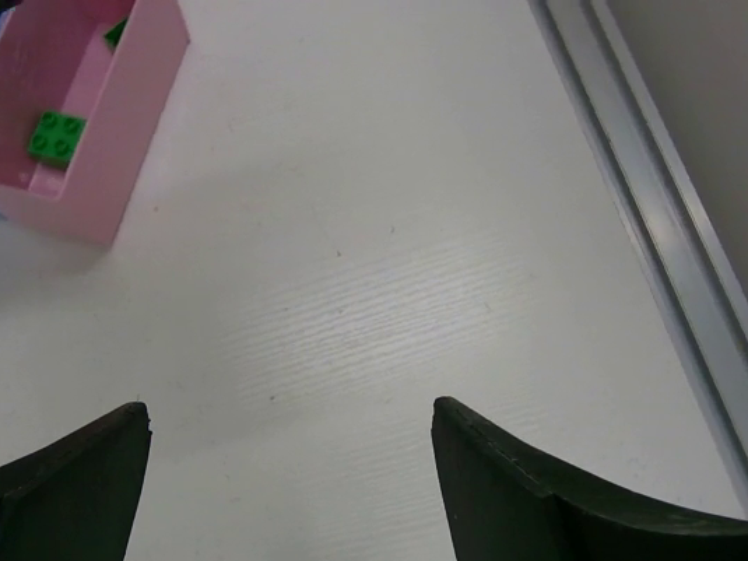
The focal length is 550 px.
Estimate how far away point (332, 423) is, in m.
0.330
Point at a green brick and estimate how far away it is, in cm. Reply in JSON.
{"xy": [59, 132], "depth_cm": 35.7}
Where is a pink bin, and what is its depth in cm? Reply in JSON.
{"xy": [49, 62], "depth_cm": 35.6}
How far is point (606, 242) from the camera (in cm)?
34.3
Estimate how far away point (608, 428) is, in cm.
32.0
